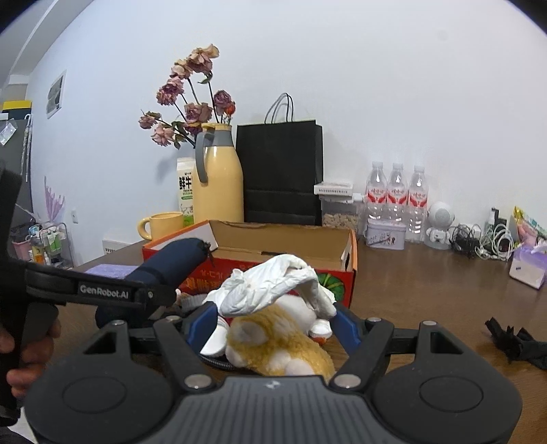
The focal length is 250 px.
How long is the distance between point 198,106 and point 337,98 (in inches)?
16.25

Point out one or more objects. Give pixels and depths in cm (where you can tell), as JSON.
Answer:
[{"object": "open box", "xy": [354, 254], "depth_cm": 34.2}, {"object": "crumpled white bag", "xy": [274, 285], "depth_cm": 12.3}, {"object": "tissue pack", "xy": [528, 266]}]

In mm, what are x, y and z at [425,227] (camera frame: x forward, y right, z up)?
(655, 447, 58)

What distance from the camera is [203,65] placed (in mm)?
489

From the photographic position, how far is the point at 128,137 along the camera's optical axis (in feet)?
3.246

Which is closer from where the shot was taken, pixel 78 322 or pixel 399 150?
pixel 78 322

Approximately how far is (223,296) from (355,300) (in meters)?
0.279

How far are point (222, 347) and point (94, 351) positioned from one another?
16.6cm

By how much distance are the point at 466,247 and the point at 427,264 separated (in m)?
0.211

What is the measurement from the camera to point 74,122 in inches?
44.27

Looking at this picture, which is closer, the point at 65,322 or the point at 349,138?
the point at 65,322

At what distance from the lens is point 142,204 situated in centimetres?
105.6

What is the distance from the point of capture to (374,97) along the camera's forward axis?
0.626 m

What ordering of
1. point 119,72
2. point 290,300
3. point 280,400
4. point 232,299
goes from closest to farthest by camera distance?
point 280,400 → point 232,299 → point 290,300 → point 119,72

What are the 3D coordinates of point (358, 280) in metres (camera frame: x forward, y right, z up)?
(0.435, 0.151, -0.060)

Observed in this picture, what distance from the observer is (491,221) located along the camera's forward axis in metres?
0.552

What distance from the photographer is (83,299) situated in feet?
0.381

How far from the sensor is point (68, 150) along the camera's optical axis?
47.54 inches
